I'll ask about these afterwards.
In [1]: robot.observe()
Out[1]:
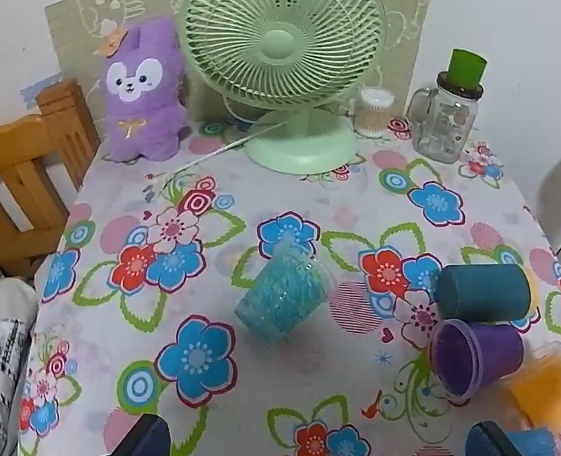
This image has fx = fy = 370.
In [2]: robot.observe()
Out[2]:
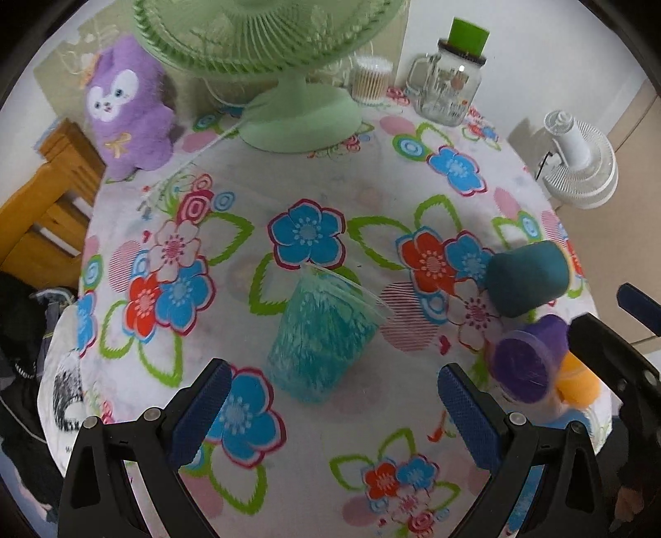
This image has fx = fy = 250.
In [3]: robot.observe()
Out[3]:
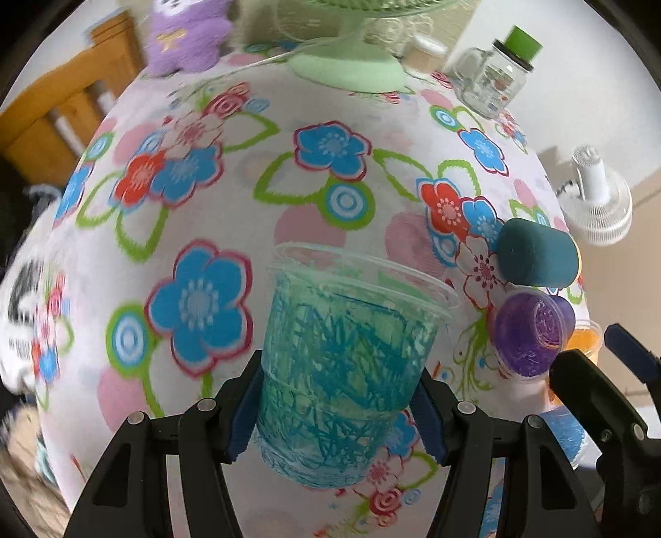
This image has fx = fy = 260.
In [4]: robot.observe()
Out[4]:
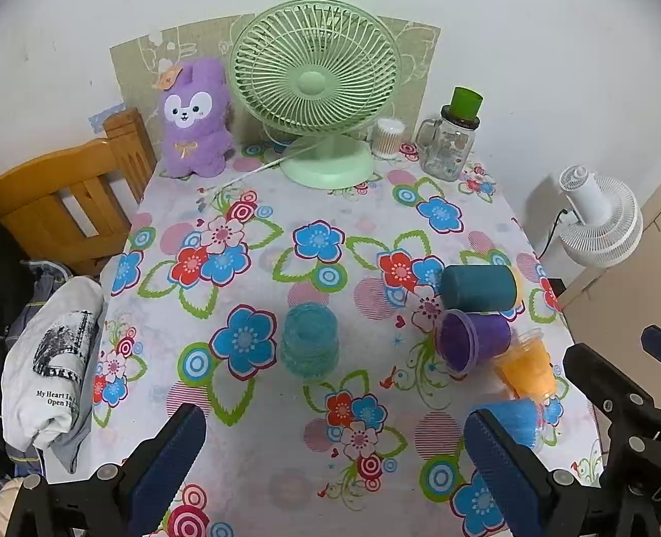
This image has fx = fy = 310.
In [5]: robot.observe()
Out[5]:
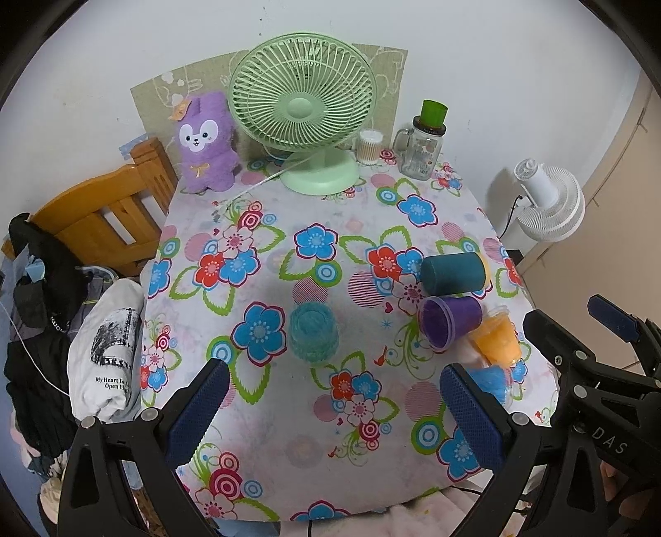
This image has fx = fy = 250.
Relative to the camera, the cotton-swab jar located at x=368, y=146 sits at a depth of 50.2 cm.
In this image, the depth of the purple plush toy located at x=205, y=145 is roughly 40.2 cm.
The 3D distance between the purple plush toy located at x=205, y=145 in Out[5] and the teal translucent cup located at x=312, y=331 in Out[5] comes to 42.2 cm.
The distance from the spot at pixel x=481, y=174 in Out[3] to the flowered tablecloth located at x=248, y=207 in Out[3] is 26.3 cm.
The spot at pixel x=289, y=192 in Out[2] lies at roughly 25.7 cm from the camera.
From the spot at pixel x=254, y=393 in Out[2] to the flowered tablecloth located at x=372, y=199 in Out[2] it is 22.3 cm.
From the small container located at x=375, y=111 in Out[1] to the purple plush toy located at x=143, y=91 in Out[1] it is 35.2 cm.
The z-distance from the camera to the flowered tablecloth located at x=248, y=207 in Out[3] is 19.1 cm.
